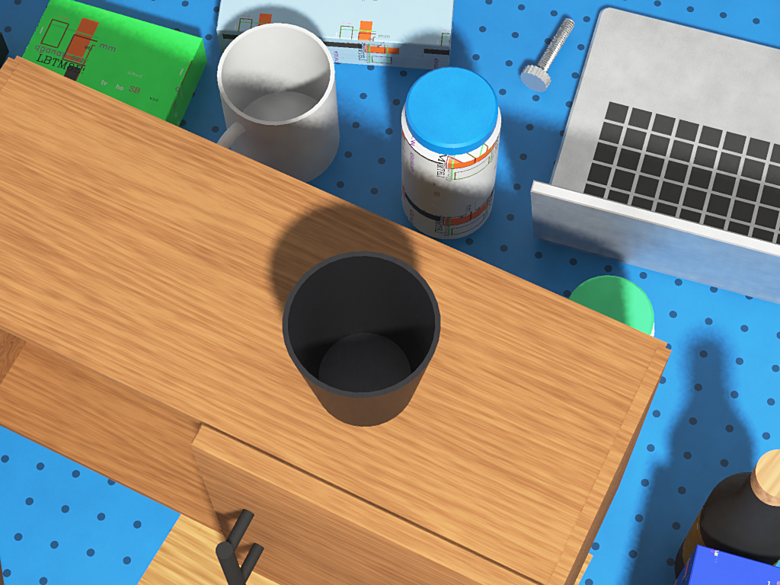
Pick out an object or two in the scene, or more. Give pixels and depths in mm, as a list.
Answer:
- cup (362, 334): 1005 mm
- mug (280, 91): 1382 mm

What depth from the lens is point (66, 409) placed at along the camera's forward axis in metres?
1.27

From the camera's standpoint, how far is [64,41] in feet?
4.47

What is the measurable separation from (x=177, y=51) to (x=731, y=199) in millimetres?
450

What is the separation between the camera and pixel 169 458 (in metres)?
1.26

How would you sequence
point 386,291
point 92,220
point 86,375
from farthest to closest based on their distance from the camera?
point 86,375
point 92,220
point 386,291

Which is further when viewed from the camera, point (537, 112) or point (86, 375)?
point (537, 112)

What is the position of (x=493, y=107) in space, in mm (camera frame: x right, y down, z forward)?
(73, -130, 1207)

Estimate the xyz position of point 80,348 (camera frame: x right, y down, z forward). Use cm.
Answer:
(-18.2, 3.3, 100.8)

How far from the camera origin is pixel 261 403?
3.258 feet

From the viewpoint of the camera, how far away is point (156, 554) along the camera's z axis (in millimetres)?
1236

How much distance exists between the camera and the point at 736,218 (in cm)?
132.5

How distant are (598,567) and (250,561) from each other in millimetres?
261

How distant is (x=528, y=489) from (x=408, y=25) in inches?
20.26

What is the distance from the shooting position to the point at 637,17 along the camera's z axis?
139.8cm

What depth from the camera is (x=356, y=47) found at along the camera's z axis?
137.3 centimetres

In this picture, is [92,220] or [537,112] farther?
[537,112]

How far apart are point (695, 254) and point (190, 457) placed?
15.47 inches
